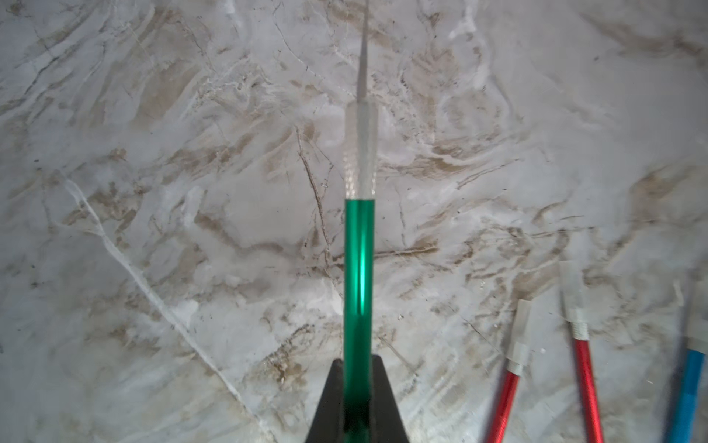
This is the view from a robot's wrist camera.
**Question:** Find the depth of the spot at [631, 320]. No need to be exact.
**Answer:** roughly 0.18 m

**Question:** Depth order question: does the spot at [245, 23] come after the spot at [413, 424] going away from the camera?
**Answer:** yes

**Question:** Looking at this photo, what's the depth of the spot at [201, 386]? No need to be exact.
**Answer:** roughly 0.17 m

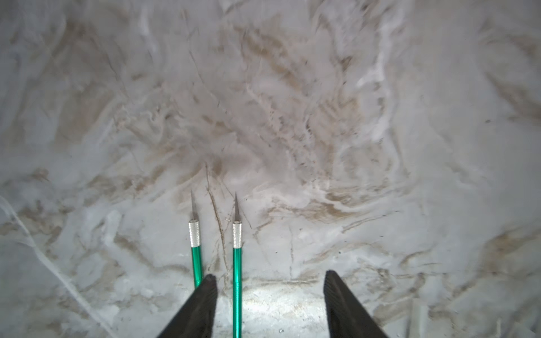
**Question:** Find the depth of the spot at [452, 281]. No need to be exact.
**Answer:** roughly 0.18 m

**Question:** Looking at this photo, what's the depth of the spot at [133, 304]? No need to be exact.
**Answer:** roughly 0.17 m

